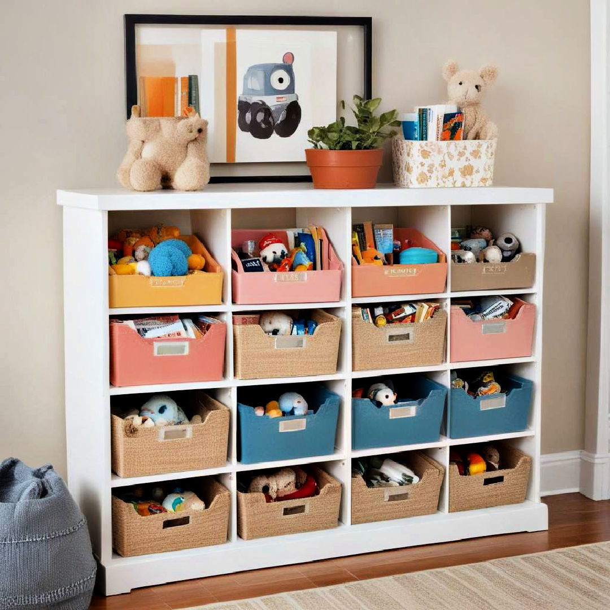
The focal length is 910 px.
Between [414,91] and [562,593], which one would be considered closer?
[562,593]

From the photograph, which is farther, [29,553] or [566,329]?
[566,329]

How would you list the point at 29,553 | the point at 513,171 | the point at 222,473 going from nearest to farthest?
the point at 29,553 → the point at 222,473 → the point at 513,171

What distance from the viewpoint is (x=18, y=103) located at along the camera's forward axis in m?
2.61

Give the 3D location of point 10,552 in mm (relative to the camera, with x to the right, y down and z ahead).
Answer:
(-715, 600, 2201)

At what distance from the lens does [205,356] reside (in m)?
2.51

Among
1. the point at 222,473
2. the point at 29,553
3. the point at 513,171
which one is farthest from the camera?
the point at 513,171

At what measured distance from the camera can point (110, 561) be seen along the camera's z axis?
2.47m

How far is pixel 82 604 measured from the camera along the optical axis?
2303mm

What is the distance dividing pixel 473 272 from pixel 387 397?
466 millimetres

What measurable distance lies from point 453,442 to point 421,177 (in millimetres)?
831

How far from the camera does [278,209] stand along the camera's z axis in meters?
2.93

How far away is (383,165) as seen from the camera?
303 centimetres

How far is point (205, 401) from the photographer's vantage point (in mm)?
2656

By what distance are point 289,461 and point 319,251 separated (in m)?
0.63

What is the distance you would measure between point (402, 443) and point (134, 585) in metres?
0.89

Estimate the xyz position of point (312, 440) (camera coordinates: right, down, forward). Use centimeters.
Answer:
(2, 40, 265)

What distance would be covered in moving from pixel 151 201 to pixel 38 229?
48 centimetres

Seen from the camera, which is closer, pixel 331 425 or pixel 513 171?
pixel 331 425

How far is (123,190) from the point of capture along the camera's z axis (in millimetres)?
2598

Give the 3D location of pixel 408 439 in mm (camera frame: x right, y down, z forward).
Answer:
(317, 412, 2771)

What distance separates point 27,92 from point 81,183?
30cm

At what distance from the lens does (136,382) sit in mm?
2455
